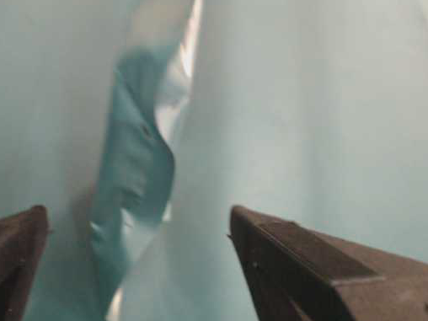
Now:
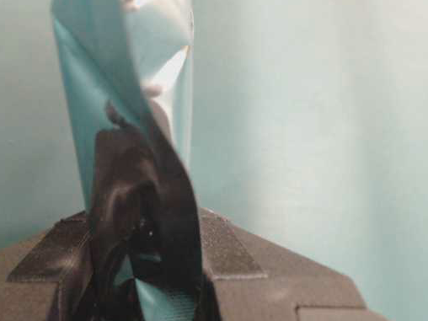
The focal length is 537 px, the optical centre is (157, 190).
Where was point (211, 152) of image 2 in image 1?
[183, 153]
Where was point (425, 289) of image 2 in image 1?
hidden
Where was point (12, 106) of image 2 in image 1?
[45, 114]
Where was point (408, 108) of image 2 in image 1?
[325, 129]
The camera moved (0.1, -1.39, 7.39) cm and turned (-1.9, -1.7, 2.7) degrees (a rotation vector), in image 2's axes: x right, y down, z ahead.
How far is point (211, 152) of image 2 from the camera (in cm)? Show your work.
In image 1: (183, 153)
Lens distortion: small
Without the rotation = (183, 153) rotated by (1.9, 1.7, -2.7) degrees = (197, 133)
Parallax in y = 133 - 152 = -19 px
Pixels from centre = 133 - 190 = -57 px
Depth = (focal length × move down - pixels from centre × move ahead) / parallax = (537 × (-1.39) - (-57) × 7.39) / (-19) = (-746.43 - (-421.23)) / (-19) = -325.2 / (-19) = 17.1 cm
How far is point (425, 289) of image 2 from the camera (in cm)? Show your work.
In image 1: hidden, so can't triangulate
Estimated depth ≈ 17.0 cm
